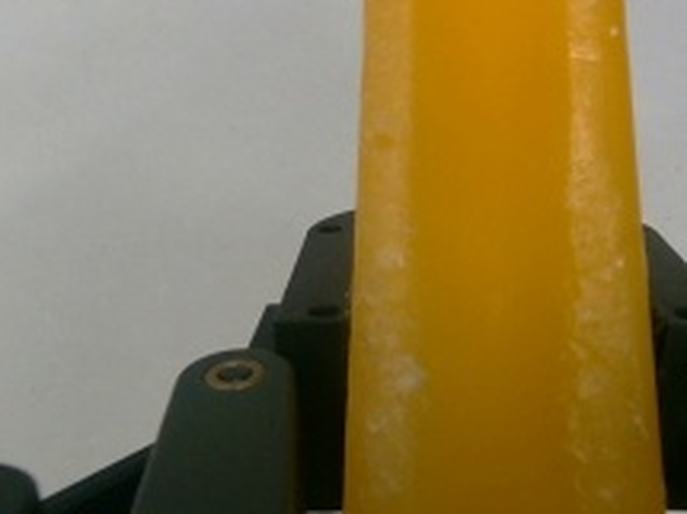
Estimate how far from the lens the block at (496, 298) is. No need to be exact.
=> The depth is 0.07 m.
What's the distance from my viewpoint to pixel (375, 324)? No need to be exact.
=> 0.07 m or so.
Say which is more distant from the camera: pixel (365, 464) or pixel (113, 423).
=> Pixel (113, 423) is more distant.
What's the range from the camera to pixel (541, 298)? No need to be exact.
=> Somewhere near 0.07 m.
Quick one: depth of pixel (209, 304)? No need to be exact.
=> Roughly 0.19 m.
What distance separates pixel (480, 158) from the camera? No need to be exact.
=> Somewhere near 0.08 m.
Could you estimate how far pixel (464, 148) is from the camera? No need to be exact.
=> It's roughly 0.08 m from the lens.
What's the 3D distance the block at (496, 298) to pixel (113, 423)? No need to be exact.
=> Best guess: 0.14 m.
